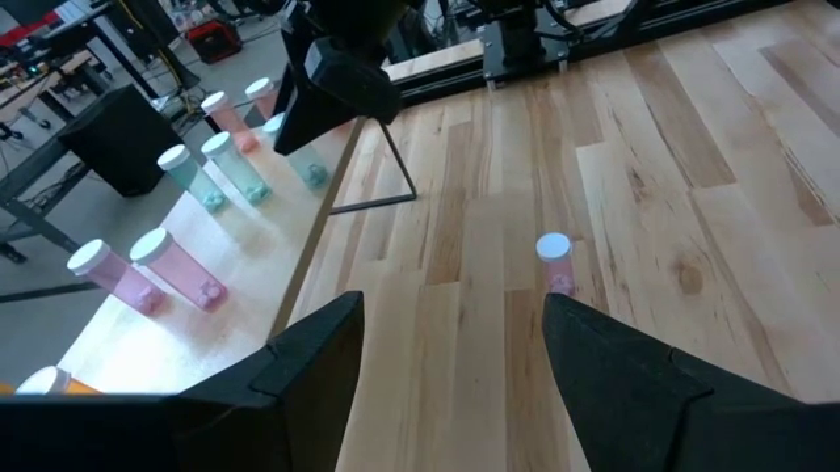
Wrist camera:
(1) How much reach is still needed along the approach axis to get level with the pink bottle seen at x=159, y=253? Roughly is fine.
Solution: 6 in
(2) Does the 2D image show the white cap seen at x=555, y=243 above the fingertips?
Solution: yes
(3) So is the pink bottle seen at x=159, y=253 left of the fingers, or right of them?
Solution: left
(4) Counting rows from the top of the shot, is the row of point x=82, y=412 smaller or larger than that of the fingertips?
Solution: larger
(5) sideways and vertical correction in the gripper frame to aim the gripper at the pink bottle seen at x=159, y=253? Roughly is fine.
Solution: 7 in to the left, 2 in down
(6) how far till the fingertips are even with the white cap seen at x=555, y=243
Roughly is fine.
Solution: 9 in
